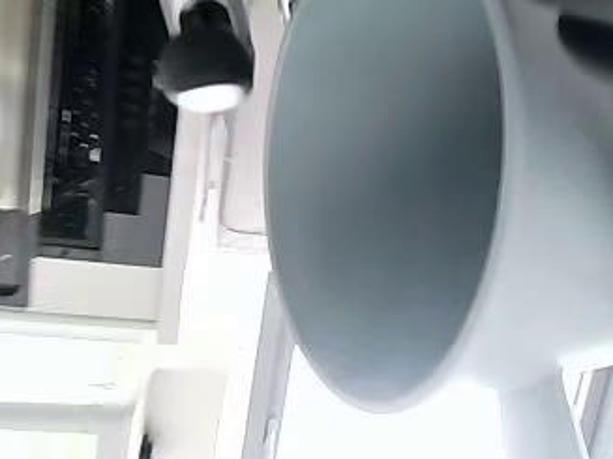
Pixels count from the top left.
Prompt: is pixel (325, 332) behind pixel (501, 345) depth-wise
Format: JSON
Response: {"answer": true}

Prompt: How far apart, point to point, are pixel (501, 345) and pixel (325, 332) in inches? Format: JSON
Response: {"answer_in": 1.7}

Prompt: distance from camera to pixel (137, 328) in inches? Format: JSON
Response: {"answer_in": 38.6}

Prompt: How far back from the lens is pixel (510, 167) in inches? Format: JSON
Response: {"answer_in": 2.8}

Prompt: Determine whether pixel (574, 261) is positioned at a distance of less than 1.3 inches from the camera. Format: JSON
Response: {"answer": false}

